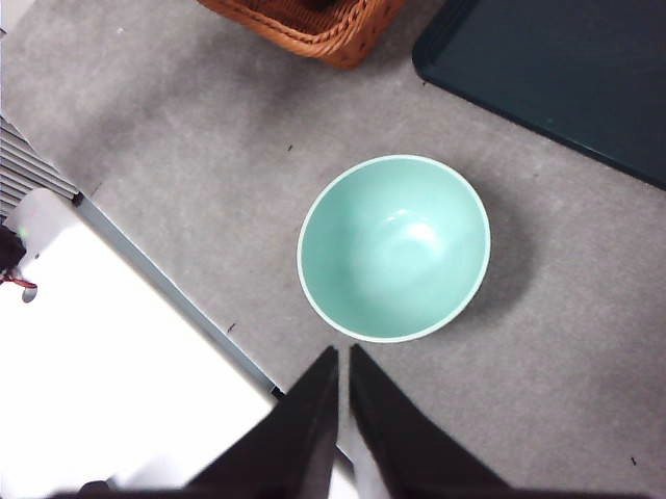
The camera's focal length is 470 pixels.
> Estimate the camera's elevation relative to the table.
31.6 cm
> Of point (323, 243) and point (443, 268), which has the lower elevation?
point (443, 268)
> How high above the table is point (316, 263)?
3.2 cm
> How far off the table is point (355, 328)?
3.7 cm
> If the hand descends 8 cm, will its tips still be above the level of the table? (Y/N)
Y
